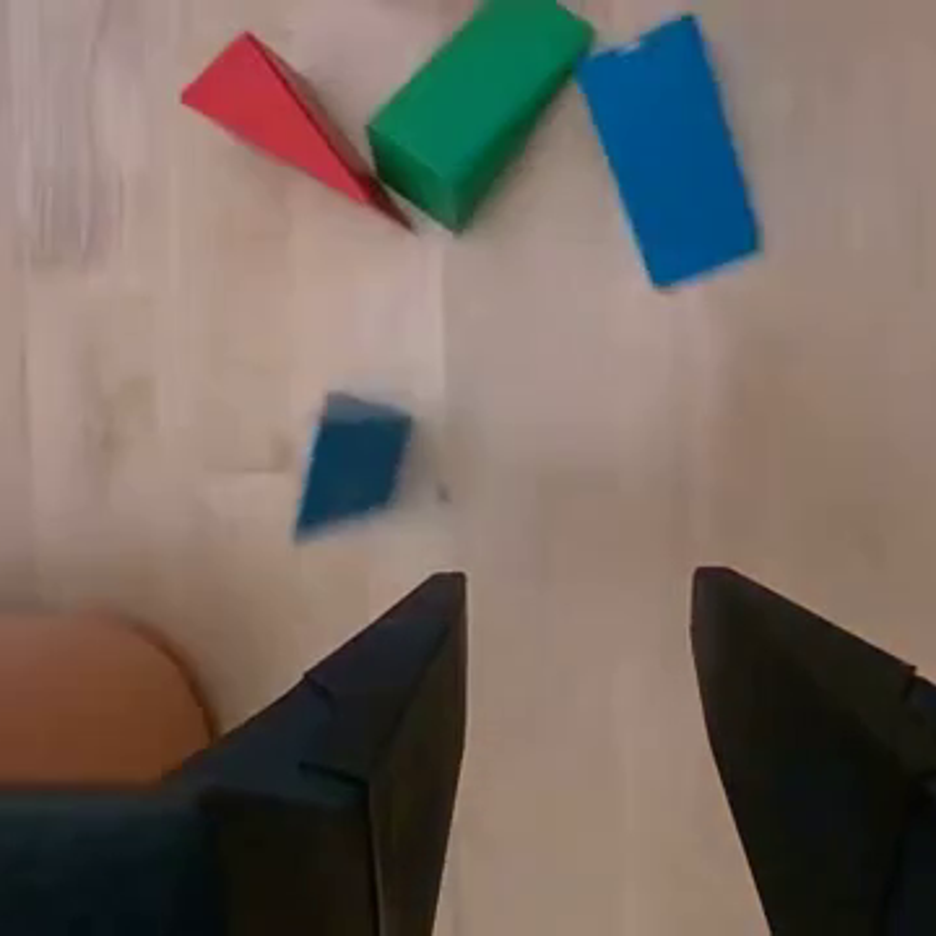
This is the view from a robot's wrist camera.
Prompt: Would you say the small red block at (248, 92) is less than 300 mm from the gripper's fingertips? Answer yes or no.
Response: yes

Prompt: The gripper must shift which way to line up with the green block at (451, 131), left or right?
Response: left

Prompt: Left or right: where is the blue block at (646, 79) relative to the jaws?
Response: right

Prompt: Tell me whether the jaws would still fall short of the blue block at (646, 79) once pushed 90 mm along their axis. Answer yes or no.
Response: yes

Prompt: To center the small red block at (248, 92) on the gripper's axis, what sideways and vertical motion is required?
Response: left 76 mm, then up 75 mm

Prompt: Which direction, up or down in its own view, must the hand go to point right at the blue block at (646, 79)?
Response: up

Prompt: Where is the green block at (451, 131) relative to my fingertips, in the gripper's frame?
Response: left 23 mm, then up 65 mm, then forward 134 mm

